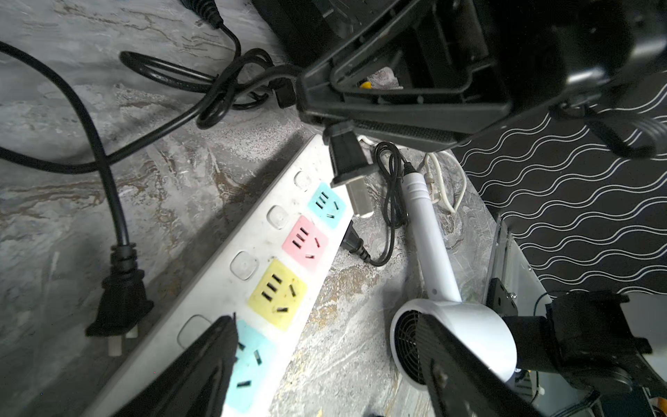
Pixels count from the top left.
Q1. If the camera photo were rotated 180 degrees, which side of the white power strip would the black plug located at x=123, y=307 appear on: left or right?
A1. right

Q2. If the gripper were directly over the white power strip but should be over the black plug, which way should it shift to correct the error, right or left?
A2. left

